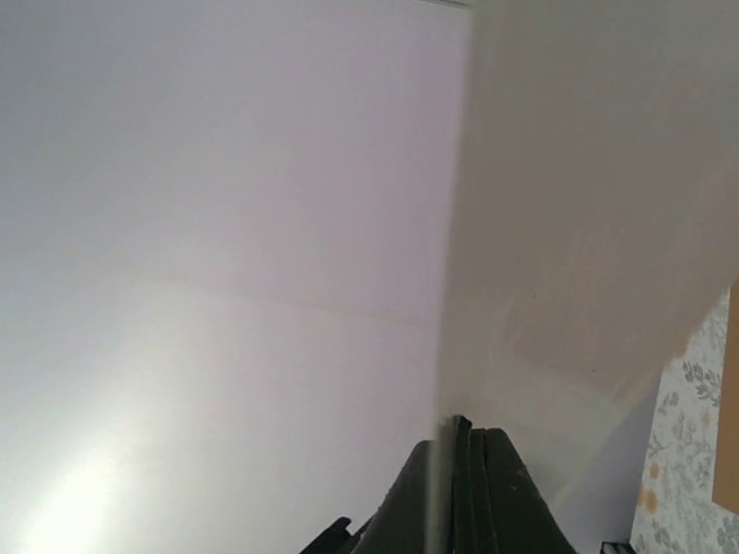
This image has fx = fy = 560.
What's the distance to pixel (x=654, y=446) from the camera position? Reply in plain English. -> Roughly 678 mm.
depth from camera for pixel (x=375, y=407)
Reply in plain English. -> Pixel (x=375, y=407) sits about 774 mm away.
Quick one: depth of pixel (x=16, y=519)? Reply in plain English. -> Close to 812 mm.
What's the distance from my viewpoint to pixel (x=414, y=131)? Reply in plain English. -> Around 735 mm.
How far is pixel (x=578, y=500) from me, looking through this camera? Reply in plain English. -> Its depth is about 776 mm.
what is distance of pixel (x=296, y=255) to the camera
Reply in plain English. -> Approximately 760 mm.
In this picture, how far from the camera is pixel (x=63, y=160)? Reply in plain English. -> Roughly 773 mm from the viewpoint.
